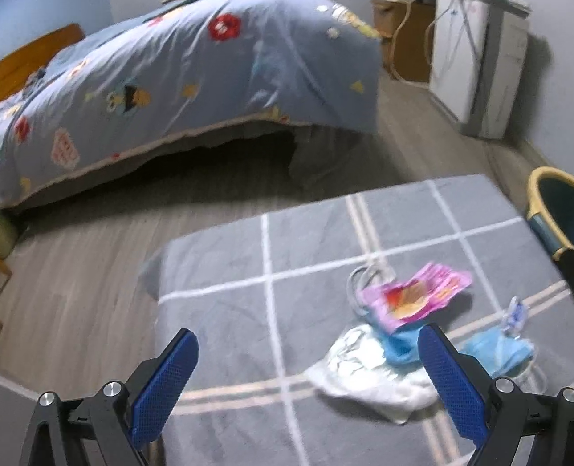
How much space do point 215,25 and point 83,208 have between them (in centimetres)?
84.7

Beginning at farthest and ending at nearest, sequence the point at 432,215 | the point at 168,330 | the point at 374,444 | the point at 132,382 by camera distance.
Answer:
the point at 432,215 > the point at 168,330 > the point at 374,444 > the point at 132,382

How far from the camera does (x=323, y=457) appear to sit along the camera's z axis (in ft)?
0.567

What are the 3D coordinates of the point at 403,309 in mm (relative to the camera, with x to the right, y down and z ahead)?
(104, 68, 223)

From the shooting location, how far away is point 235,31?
0.489 metres

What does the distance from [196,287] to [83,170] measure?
30.74 inches

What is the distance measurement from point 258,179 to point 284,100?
0.289 metres

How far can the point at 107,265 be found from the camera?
665mm

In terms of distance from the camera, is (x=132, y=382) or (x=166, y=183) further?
(x=166, y=183)

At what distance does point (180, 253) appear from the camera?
1.121 ft

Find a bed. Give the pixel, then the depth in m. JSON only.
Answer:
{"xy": [185, 70], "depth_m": 0.545}

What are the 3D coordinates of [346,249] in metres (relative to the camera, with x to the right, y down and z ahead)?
(0.070, 0.018, 0.315)

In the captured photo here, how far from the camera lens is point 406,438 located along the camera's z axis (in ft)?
0.561

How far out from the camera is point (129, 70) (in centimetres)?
53.8

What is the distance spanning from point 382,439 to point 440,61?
131.8cm

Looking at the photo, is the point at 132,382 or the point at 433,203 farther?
the point at 433,203

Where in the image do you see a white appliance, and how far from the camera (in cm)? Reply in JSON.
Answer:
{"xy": [478, 62], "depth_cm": 63.4}

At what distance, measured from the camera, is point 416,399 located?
173 mm

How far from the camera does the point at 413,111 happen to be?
1018 mm

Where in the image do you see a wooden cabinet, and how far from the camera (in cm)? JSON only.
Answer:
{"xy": [403, 35], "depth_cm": 108.9}
